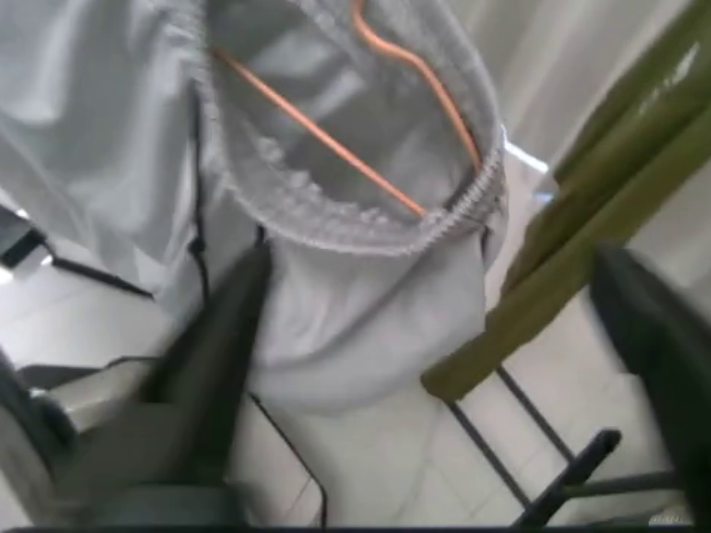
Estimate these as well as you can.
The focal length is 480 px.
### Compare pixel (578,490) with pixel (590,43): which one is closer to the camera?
The closer one is pixel (578,490).

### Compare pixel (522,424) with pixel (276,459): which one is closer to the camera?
The closer one is pixel (276,459).

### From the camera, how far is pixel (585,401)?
Approximately 107.2 cm.

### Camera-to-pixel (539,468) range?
Roughly 98.5 cm from the viewpoint.

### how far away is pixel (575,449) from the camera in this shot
101.5 cm.

